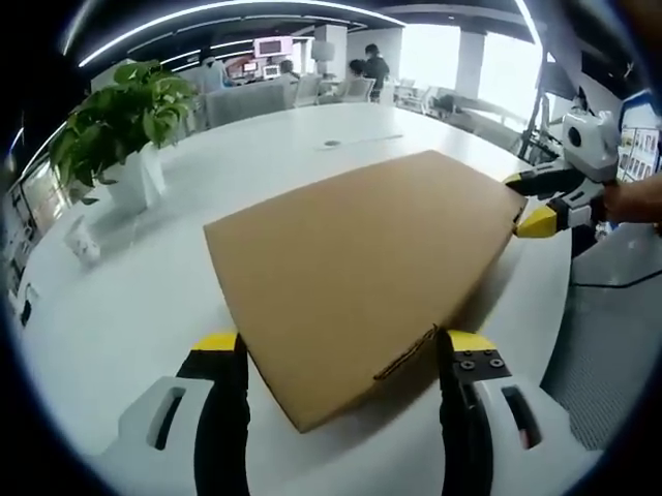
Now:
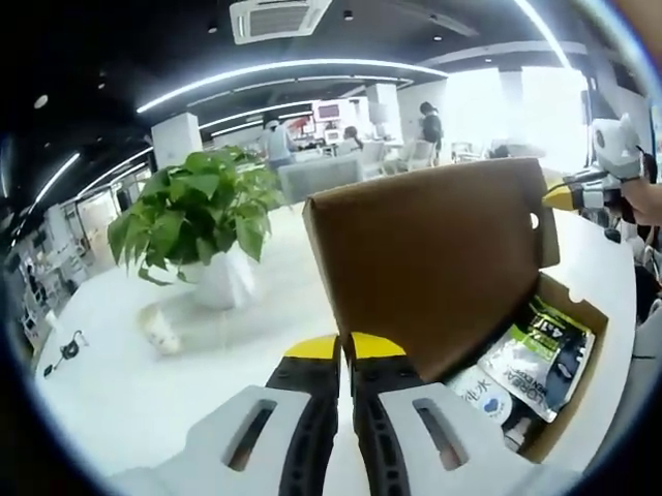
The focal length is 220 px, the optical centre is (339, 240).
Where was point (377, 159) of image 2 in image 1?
[312, 93]
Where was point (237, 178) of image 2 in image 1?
[155, 88]
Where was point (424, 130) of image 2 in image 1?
[367, 70]
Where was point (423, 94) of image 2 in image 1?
[376, 39]
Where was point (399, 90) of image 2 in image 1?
[350, 33]
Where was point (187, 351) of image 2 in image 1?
[105, 255]
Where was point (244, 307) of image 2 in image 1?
[154, 207]
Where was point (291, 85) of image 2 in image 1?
[237, 24]
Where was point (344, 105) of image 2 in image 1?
[287, 42]
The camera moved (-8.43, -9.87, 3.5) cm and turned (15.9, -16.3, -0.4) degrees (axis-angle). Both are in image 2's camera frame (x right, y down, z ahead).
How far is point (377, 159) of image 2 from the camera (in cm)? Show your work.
In image 1: (312, 93)
Lens distortion: too large to triangulate
Depth ≈ 289.6 cm
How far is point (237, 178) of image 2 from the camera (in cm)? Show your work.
In image 1: (155, 88)
Lens distortion: too large to triangulate
Depth ≈ 36.0 cm
